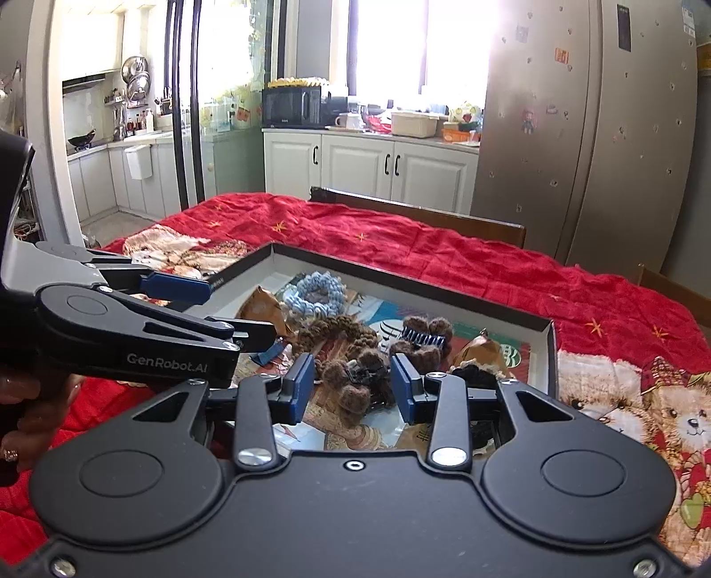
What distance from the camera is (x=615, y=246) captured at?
3.323 feet

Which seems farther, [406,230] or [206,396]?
[406,230]

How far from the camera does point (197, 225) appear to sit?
0.53 m

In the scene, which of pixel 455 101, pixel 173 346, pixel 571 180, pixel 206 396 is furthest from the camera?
pixel 455 101

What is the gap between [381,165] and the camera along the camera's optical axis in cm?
173.5

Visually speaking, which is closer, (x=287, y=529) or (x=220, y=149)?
(x=287, y=529)

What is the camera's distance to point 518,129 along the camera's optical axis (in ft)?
3.42

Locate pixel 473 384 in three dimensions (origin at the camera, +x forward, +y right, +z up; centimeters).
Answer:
(22.1, 8.7, -7.6)

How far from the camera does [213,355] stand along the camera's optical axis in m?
0.12

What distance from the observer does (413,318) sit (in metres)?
0.28

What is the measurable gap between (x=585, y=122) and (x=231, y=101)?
78.76 inches

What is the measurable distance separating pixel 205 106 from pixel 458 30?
5.334ft

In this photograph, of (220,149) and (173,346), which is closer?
(173,346)

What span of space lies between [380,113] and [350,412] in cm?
201.8

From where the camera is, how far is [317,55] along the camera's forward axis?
1941mm

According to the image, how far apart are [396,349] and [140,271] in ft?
0.62

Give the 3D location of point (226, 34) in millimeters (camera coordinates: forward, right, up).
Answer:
(1591, -827, 1597)

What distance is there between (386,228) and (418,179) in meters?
1.28

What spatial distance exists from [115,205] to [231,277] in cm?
373.3

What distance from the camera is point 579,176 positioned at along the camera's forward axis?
1.00 m

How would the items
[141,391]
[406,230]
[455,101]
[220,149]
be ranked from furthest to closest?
1. [220,149]
2. [455,101]
3. [406,230]
4. [141,391]

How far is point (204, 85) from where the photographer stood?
1.58 meters

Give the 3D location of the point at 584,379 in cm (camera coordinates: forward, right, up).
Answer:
(25.0, 22.0, -9.5)
